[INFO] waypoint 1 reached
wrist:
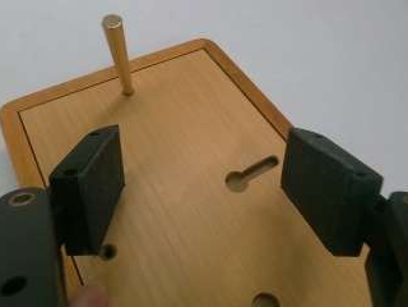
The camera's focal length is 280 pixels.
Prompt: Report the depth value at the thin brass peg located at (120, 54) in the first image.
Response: About 13.2cm

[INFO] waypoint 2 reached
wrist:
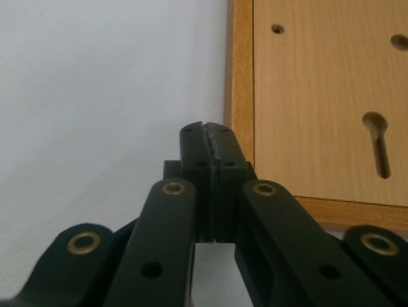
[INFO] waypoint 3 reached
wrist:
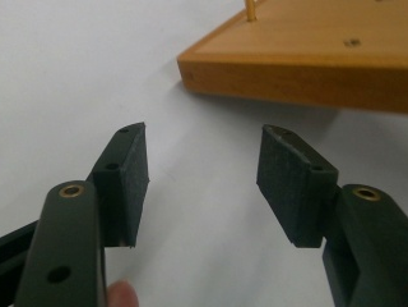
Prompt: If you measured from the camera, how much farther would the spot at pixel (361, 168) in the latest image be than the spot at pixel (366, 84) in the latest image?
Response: About 6.5cm

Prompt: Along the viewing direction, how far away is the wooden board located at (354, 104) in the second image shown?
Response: About 13.2cm

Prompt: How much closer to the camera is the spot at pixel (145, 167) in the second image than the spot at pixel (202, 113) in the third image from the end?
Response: 3.5cm

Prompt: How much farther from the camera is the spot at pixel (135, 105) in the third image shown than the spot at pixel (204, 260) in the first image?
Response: 4.3cm

